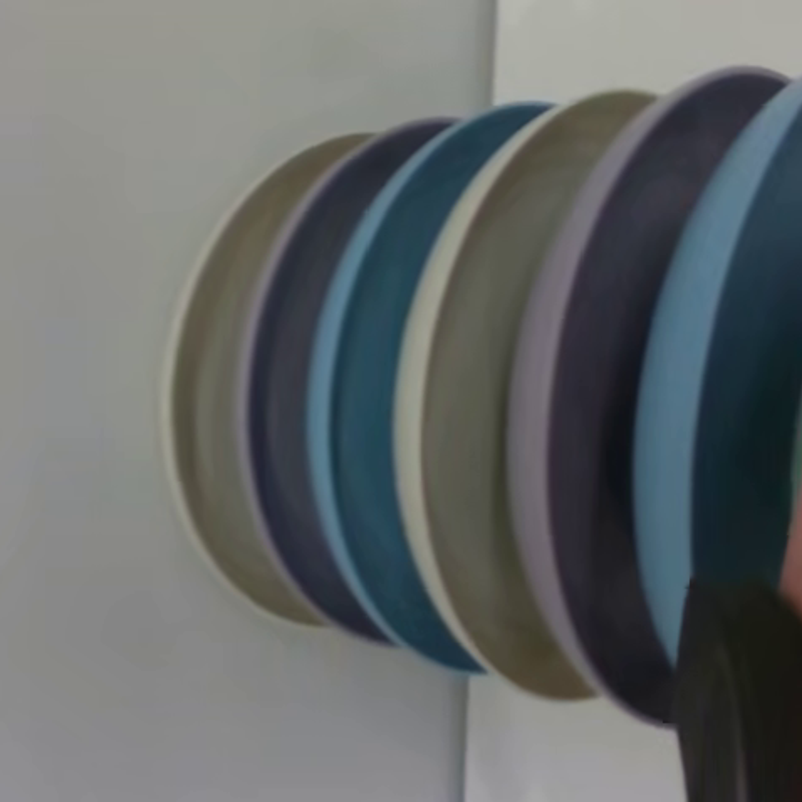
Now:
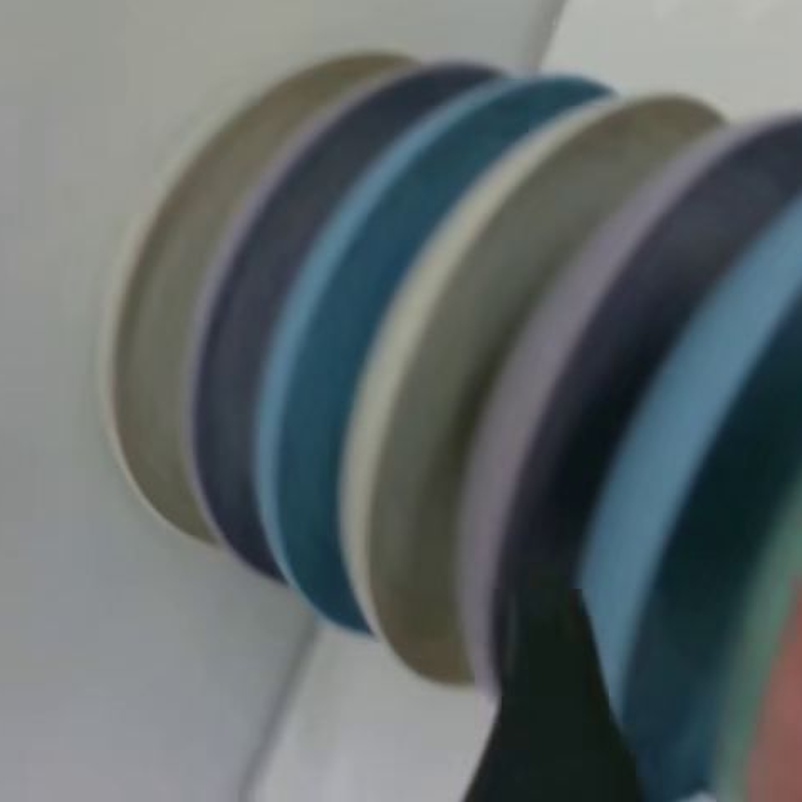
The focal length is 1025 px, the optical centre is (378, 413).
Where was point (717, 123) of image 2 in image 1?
[650, 101]
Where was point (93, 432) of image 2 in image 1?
[190, 558]
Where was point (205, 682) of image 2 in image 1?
[370, 750]
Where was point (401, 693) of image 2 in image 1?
[557, 708]
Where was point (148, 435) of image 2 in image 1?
[237, 546]
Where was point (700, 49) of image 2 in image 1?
[633, 25]
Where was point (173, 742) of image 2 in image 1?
out of view
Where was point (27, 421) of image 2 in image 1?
[130, 568]
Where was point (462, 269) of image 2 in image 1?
[447, 320]
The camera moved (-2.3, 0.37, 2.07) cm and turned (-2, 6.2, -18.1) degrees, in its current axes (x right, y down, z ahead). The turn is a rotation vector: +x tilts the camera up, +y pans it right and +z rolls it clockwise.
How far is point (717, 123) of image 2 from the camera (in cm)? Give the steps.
In image 1: (650, 101)
Lens distortion: small
Corrected for the turn = (650, 101) rotated by (2, -6.2, 18.1) degrees = (625, 153)
Parallax in x = 625 - 717 = -92 px
Pixels from centre = 625 - 378 = 247 px
Depth = (focal length * move right - pixels from centre * move ahead) / parallax = (1025 * (-2.3) - 247 * 2.07) / (-92) = (-2357.5 - 511.29) / (-92) = -2868.79 / (-92) = 31.2 cm
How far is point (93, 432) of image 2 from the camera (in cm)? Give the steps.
In image 1: (190, 558)
Lens distortion: small
Corrected for the turn = (190, 558) rotated by (2, -6.2, 18.1) degrees = (44, 441)
Parallax in x = 44 - 93 = -49 px
Pixels from centre = 44 - 378 = -334 px
Depth = (focal length * move right - pixels from centre * move ahead) / parallax = (1025 * (-2.3) - (-334) * 2.07) / (-49) = (-2357.5 - (-691.38)) / (-49) = -1666.12 / (-49) = 34.0 cm
